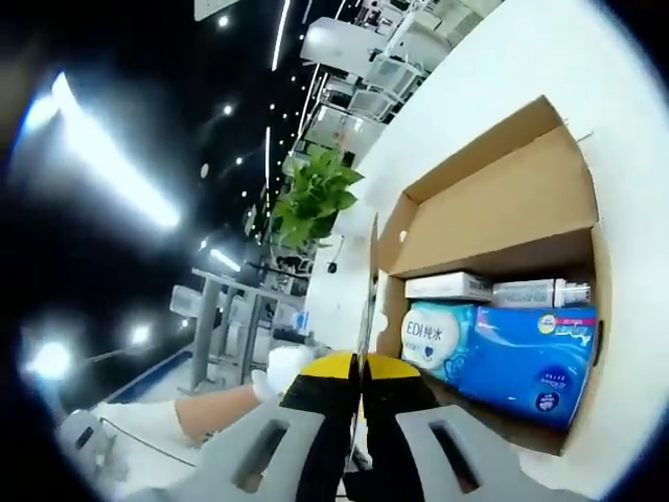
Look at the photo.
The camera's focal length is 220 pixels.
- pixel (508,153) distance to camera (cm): 20.2
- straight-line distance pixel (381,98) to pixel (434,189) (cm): 284.3
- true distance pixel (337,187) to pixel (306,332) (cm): 92.9
